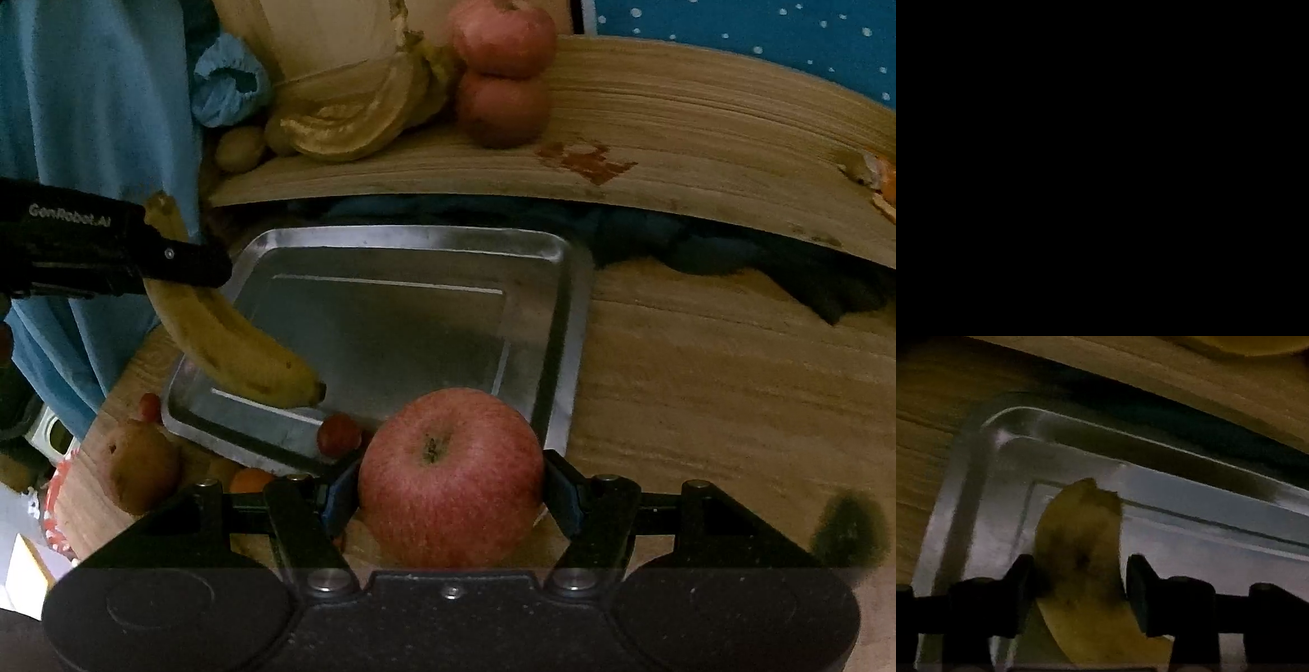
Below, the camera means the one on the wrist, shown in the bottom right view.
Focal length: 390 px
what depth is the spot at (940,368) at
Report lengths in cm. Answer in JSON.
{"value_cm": 22.2}
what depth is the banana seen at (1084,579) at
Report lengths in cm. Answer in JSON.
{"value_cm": 13.4}
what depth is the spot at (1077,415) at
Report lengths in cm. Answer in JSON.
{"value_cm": 20.8}
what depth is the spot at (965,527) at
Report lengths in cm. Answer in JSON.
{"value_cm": 18.5}
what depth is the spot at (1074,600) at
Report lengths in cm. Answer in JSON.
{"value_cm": 13.6}
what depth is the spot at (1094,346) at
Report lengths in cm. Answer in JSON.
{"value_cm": 18.1}
